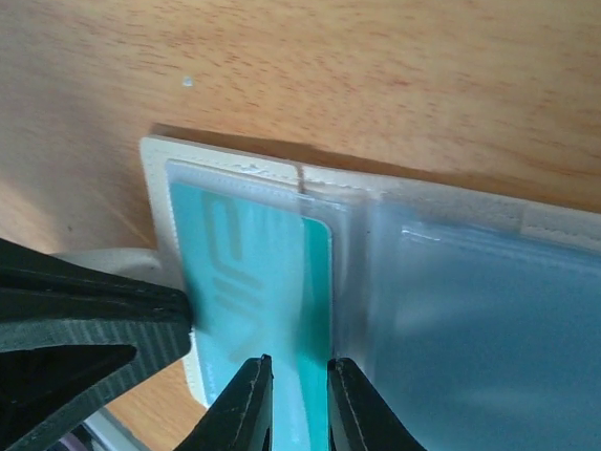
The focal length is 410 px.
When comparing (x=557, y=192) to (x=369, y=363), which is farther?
(x=369, y=363)

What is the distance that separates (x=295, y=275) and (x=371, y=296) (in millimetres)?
19

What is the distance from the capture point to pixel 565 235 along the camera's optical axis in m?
0.065

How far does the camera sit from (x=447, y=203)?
7.5cm

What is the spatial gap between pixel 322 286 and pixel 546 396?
0.048 m

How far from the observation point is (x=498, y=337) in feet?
0.247

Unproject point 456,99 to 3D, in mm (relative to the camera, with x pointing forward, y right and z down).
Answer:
(68, 26, -21)

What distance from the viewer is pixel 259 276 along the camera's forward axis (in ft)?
0.348

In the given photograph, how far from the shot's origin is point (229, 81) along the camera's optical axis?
96 millimetres

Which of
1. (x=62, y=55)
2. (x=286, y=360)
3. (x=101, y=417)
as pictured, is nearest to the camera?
(x=286, y=360)

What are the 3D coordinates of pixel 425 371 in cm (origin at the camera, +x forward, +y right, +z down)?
(8.7, 2.7, 3.1)

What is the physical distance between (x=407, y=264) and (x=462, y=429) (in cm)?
3.9

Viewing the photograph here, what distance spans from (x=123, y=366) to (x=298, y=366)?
5.1cm

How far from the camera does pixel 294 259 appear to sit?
0.317 ft

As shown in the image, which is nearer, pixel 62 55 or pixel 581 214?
pixel 581 214

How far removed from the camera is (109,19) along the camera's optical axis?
115 mm

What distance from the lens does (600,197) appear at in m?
0.061

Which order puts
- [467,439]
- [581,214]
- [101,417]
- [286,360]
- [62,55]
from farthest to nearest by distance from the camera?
[101,417]
[62,55]
[286,360]
[467,439]
[581,214]

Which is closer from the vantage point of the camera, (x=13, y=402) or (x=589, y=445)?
(x=589, y=445)

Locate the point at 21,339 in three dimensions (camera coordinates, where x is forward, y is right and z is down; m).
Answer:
(0.100, -0.069, 0.028)

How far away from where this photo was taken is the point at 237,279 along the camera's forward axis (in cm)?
11.2

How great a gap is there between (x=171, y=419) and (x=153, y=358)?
8.7cm

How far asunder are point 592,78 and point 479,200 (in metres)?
0.023
